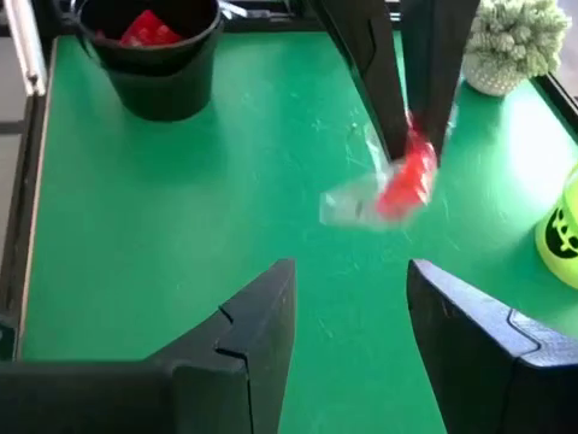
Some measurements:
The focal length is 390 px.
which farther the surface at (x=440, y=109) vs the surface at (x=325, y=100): The surface at (x=325, y=100)
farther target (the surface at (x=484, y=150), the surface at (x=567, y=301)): The surface at (x=484, y=150)
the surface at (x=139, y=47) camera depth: 0.382 metres
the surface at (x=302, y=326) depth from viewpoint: 0.371 metres
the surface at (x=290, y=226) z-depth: 0.428 metres
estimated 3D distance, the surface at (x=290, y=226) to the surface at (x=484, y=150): 0.302 metres
